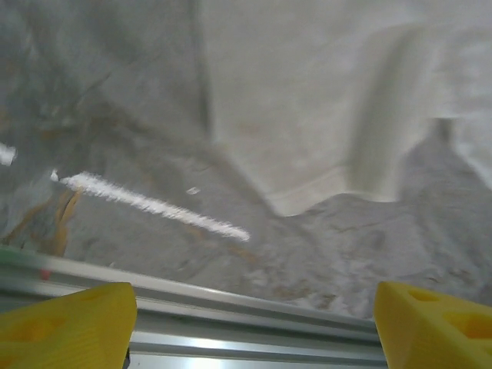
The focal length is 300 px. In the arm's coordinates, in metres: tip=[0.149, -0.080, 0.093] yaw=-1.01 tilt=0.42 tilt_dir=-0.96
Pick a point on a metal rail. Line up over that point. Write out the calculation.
Metal rail: at (246, 307)
Going straight down, the gripper lands at: (189, 189)
Gap right in the picture ≈ 0.033 m
Gap up in the picture ≈ -0.104 m
Picture right, in the arm's axes = (cos(yaw), sin(yaw)) = (cos(-1.01), sin(-1.01)) = (0.532, -0.847)
Picture up, in the arm's axes = (-sin(yaw), cos(yaw)) = (0.847, 0.532)
Move = gap right × picture right + gap up × picture up = 0.033 × (0.532, -0.847) + (-0.104) × (0.847, 0.532) = (-0.071, -0.083) m
New position = tip + move = (0.149, -0.080) + (-0.071, -0.083) = (0.078, -0.163) m
Distance to move = √((-0.071)² + (-0.083)²) = 0.109 m
Lined up already (within 0.02 m)? 0.109 ≥ 0.02, so no
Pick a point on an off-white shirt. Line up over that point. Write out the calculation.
Off-white shirt: at (307, 100)
Going straight down, the gripper lands at: (189, 189)
Gap right in the picture ≈ 0.072 m
Gap up in the picture ≈ 0.043 m
Picture right, in the arm's axes = (cos(yaw), sin(yaw)) = (cos(-1.01), sin(-1.01)) = (0.532, -0.847)
Picture up, in the arm's axes = (-sin(yaw), cos(yaw)) = (0.847, 0.532)
Move = gap right × picture right + gap up × picture up = 0.072 × (0.532, -0.847) + 0.043 × (0.847, 0.532) = (0.075, -0.038) m
New position = tip + move = (0.149, -0.080) + (0.075, -0.038) = (0.224, -0.118) m
Distance to move = √(0.075² + (-0.038)²) = 0.084 m
Lined up already (within 0.02 m)? 0.084 ≥ 0.02, so no
